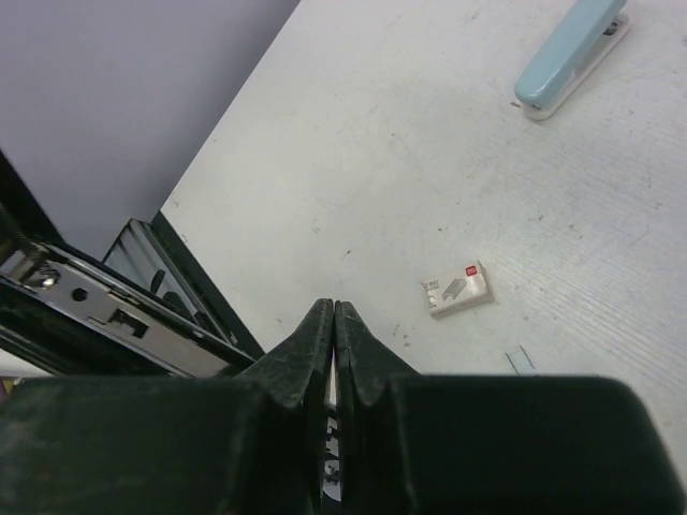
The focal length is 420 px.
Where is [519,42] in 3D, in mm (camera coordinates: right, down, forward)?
(169, -203, 397)

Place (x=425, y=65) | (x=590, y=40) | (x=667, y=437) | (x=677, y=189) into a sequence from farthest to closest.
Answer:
(x=425, y=65) > (x=590, y=40) > (x=677, y=189) > (x=667, y=437)

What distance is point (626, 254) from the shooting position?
301 mm

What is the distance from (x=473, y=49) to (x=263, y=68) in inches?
12.46

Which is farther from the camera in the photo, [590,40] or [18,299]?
[590,40]

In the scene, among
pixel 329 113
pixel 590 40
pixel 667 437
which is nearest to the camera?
pixel 667 437

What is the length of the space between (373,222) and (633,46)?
0.262 metres

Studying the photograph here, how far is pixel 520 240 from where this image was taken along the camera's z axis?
13.57 inches

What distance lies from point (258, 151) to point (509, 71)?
318 millimetres

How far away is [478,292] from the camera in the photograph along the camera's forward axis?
334mm

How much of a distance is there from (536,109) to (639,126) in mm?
77

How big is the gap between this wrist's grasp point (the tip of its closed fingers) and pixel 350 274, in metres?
0.277

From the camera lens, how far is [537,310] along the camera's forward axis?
32.2 centimetres

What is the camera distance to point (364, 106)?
48.0 centimetres

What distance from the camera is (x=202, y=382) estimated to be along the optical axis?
0.034 meters

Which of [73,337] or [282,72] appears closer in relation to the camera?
[73,337]

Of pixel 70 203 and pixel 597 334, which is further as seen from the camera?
pixel 70 203

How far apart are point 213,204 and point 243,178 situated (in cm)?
6.0

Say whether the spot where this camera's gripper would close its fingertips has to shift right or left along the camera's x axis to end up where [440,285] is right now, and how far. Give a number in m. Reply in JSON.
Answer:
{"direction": "right", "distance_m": 0.086}

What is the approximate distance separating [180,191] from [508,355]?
1.687 ft

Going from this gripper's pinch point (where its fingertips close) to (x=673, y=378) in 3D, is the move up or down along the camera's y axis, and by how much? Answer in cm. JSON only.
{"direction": "down", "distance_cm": 6.0}

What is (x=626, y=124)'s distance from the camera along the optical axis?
32.5 centimetres

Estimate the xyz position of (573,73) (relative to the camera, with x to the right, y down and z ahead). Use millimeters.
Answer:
(191, -150, 343)

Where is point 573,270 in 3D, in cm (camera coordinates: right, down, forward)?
(17.5, 1.1, 31.6)

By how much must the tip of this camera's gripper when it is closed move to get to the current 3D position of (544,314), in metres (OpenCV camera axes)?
(0.157, 0.026, 0.170)

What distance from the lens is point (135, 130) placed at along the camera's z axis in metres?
0.619

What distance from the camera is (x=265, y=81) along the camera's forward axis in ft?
1.956
